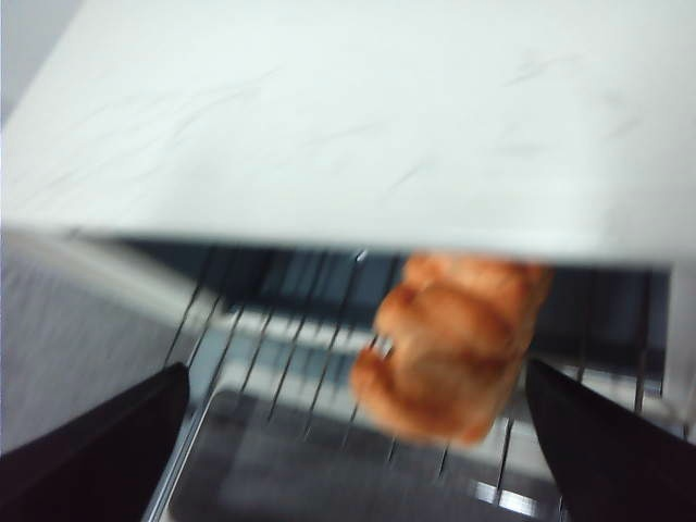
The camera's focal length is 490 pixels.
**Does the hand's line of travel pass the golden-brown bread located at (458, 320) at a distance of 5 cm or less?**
Yes

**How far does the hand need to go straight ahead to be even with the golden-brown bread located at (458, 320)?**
0.054 m or so.

